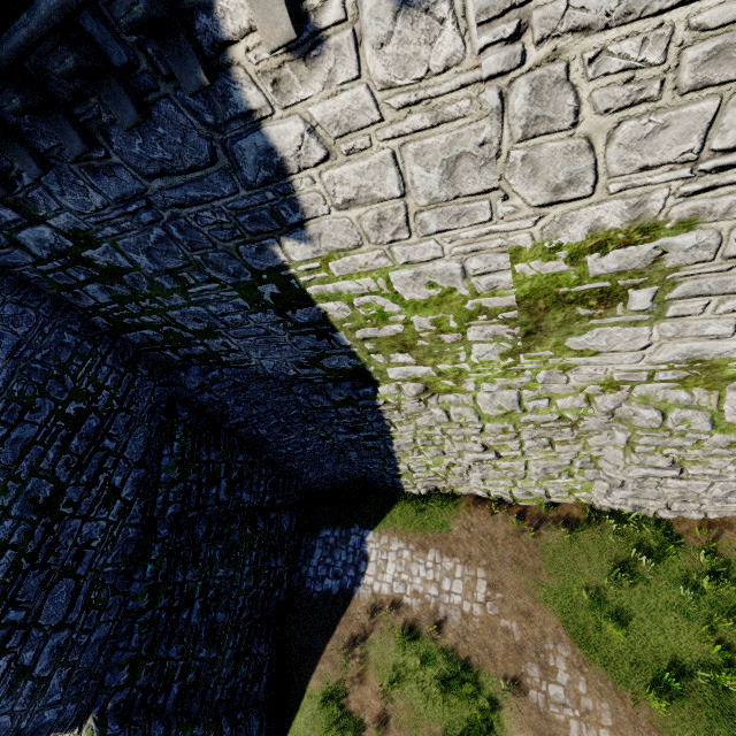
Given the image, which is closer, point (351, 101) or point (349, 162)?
point (351, 101)

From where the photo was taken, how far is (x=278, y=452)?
12.1m

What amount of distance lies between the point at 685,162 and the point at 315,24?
3603 millimetres

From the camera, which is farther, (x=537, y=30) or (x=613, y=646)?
(x=613, y=646)

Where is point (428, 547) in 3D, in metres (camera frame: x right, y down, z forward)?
(1.89, 5.64, 11.54)

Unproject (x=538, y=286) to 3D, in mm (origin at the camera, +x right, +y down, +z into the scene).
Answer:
(2404, -1141, 5180)

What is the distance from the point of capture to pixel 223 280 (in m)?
6.35

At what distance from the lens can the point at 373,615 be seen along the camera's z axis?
1120cm

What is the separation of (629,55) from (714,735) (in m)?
12.2

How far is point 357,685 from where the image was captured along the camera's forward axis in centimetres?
1065

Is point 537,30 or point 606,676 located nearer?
point 537,30

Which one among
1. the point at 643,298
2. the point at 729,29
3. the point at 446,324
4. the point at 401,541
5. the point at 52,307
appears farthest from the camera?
the point at 401,541

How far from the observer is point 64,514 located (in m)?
8.01

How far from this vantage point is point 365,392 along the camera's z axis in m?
8.93

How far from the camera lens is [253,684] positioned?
11.1 m

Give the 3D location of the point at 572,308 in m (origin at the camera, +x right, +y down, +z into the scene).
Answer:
(3.01, -0.87, 5.43)

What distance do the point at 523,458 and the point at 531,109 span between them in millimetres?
8111

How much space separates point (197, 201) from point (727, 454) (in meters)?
10.5

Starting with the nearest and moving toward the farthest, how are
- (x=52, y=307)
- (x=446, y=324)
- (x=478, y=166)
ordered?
1. (x=478, y=166)
2. (x=446, y=324)
3. (x=52, y=307)

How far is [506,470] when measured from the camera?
33.3 ft

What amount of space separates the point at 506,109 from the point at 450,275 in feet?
7.16

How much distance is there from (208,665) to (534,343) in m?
12.0

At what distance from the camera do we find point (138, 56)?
355 cm
